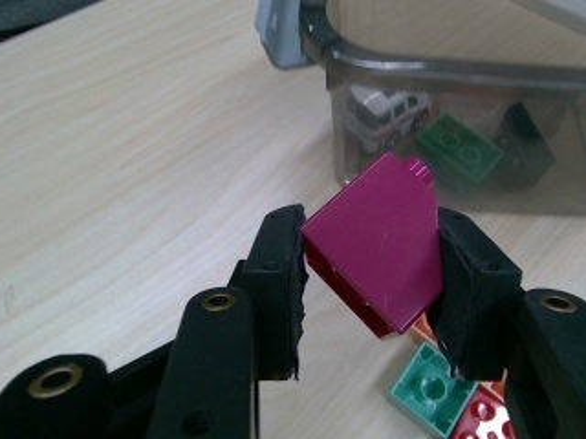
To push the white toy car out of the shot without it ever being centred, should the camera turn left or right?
left
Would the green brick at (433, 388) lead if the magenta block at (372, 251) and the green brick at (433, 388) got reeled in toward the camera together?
no
